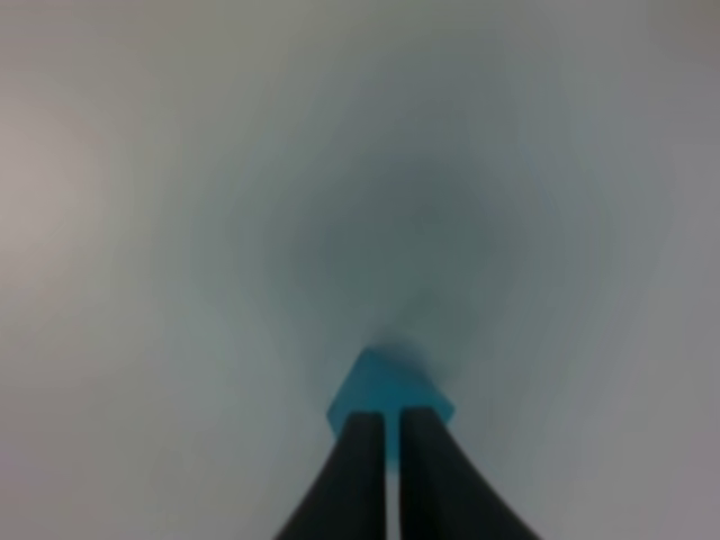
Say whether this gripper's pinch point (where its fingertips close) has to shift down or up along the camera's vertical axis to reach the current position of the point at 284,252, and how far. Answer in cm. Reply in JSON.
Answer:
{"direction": "up", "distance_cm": 4.1}

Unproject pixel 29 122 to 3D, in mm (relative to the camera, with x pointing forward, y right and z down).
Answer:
(275, -131, -61)

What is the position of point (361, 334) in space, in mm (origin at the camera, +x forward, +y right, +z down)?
(328, 2, 29)

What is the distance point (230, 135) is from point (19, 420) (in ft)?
0.506

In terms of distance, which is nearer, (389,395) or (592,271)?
(389,395)

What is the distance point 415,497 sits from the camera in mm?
91

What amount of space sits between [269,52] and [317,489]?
238 millimetres

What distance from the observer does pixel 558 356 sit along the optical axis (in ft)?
1.169

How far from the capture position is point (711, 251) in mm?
364

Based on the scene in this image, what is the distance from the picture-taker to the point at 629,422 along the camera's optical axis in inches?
14.73

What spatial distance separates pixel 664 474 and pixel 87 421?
0.308 metres

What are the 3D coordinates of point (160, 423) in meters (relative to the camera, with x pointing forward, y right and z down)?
(0.314, -0.091, 0.069)

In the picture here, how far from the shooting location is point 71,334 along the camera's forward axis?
0.971ft

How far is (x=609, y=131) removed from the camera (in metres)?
0.336

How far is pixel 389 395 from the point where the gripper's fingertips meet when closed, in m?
0.178

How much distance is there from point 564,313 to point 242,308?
165mm

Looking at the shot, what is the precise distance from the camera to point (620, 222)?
34.8 cm

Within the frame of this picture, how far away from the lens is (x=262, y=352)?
0.318 m

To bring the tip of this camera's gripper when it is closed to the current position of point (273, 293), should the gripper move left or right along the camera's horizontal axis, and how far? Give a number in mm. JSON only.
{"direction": "left", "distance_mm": 43}

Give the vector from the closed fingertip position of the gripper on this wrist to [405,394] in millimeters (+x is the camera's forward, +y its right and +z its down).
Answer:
(179, 17, 22)

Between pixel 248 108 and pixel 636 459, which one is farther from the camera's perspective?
pixel 636 459

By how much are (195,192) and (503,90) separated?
0.150 meters

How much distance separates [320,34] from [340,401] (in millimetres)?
169

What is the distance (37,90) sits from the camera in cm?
27.3

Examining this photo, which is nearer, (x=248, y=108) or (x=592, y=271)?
(x=248, y=108)
